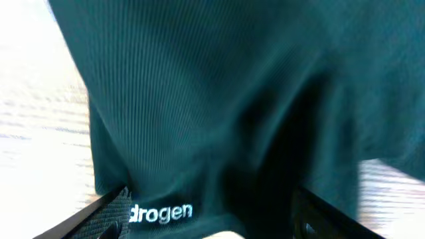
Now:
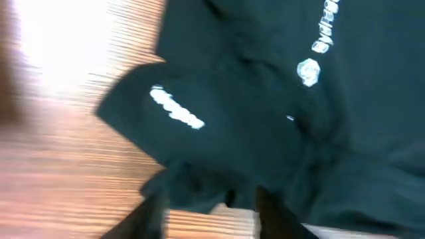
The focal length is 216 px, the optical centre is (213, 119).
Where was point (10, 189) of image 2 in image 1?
out of view
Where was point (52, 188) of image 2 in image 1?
out of view
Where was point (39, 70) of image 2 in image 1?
out of view
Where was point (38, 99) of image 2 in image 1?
out of view
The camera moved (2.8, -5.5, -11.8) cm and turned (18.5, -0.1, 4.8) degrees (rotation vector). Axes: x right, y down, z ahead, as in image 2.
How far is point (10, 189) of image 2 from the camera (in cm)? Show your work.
In image 1: out of view, so can't triangulate
Depth by eye ≈ 18.2 cm
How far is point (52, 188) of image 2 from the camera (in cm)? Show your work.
In image 1: out of view, so can't triangulate
Depth by eye ≈ 18.9 cm
